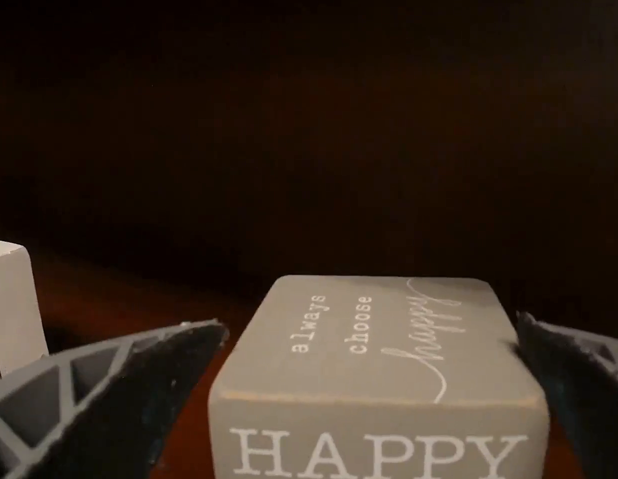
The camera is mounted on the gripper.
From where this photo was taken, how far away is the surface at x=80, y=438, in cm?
Its depth is about 7.3 cm.
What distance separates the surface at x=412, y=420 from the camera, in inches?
Estimated at 3.7 in.
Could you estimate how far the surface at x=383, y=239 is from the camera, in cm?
Around 33.2 cm.
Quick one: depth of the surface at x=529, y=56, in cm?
Maybe 25.0 cm.
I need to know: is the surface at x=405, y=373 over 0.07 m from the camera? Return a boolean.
true
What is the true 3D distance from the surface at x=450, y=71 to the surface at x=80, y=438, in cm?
Best guess: 27.0 cm.
